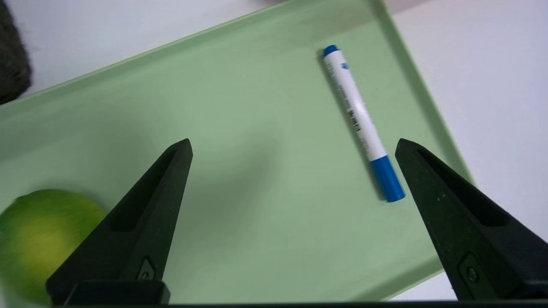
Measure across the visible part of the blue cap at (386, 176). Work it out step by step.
Physical span ≈ 3.7 cm
Endpoints: (378, 159), (397, 200)
Span in the image = √((397 - 378)² + (200 - 159)²) = 45 px
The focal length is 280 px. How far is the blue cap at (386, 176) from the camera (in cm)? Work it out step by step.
Depth = focal length × physical span / span in the image = 280 × 3.7 / 45 = 23.0 cm
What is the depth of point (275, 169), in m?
0.24
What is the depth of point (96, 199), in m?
0.23
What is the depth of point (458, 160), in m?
0.24
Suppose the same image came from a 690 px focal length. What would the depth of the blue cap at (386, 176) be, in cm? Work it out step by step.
Depth = focal length × physical span / span in the image = 690 × 3.7 / 45 = 56.7 cm
